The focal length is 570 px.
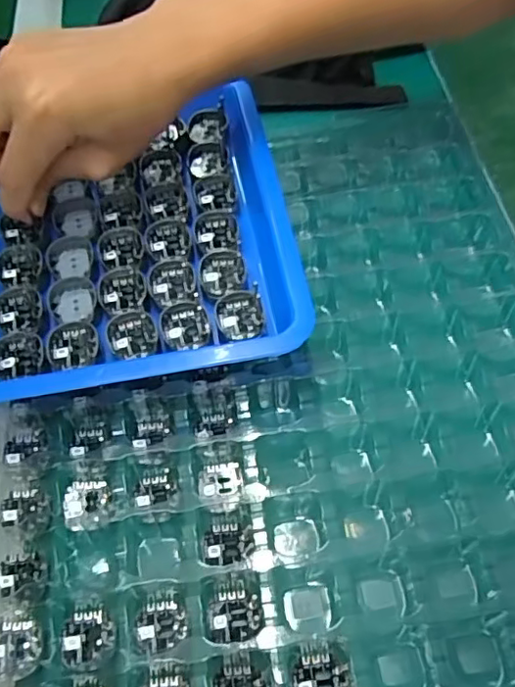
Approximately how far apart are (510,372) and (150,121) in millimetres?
227

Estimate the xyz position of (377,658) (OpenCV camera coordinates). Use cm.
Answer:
(5.0, 13.3, 22.4)

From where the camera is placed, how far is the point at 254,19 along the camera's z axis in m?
0.303

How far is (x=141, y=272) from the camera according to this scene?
314mm

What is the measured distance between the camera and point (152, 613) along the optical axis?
9.41 inches

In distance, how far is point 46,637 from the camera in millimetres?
234

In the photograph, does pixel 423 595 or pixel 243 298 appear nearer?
pixel 423 595

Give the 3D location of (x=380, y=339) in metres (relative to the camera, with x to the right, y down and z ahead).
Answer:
(0.068, 0.001, 0.322)

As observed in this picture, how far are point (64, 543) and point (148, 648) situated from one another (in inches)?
2.58

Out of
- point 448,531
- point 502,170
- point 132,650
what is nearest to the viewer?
point 132,650

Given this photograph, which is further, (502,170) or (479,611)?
(502,170)

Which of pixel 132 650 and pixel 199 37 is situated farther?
pixel 199 37

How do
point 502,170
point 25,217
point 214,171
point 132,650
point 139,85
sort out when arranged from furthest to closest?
point 502,170, point 214,171, point 25,217, point 139,85, point 132,650

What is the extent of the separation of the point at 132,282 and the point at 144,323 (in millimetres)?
29

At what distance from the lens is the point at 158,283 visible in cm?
31.0

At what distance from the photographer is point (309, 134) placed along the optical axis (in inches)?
16.69

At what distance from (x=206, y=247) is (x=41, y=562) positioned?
0.593 feet

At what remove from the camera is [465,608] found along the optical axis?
236 mm

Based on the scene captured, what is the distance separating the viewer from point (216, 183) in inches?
13.83

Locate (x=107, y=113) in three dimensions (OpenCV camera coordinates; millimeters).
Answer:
(-71, -105, 288)

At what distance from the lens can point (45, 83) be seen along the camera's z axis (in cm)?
27.4

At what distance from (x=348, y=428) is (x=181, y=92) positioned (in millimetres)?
189

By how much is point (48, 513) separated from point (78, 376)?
0.071 metres
